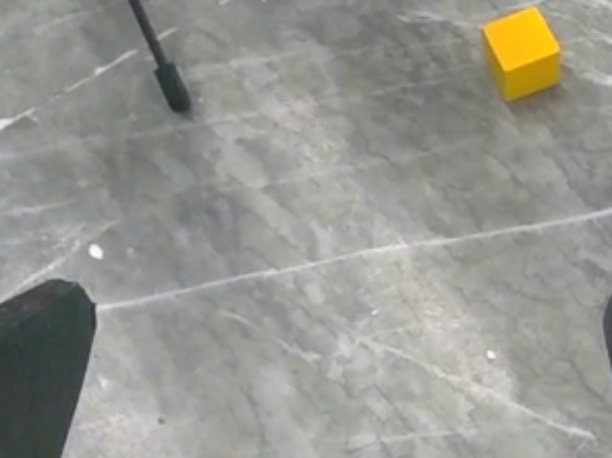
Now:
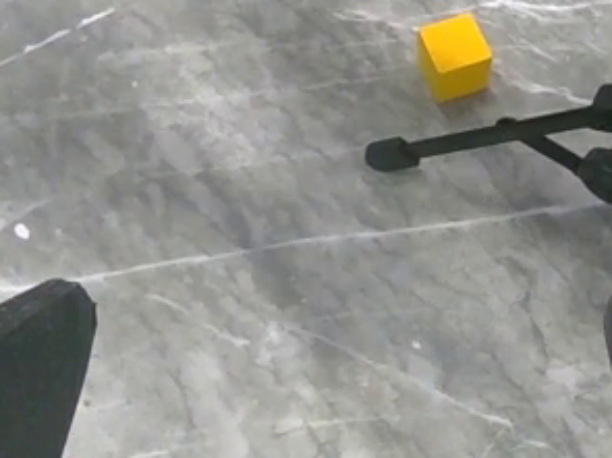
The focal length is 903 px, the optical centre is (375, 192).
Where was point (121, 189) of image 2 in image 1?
[189, 206]
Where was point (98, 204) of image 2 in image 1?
[168, 221]
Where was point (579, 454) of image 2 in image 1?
out of view
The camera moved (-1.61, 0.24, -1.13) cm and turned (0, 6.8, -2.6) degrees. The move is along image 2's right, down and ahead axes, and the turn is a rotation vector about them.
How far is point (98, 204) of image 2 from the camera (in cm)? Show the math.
Match in image 1: (168, 221)
Lens distortion: small
Corrected for the turn = (168, 221) rotated by (0, -6.8, 2.6) degrees = (50, 210)
Parallax in x = 50 - 98 = -48 px
Pixels from centre = 50 - 375 = -325 px
Depth = (focal length · move right - pixels from centre · move ahead) / parallax = (903 · (-1.61) - (-325) · (-1.13)) / (-48) = (-1453.83 - 367.25) / (-48) = -1821.08 / (-48) = 37.9 cm
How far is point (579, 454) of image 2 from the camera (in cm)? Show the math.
Match in image 1: out of view, so can't triangulate
Depth ≈ 33.5 cm
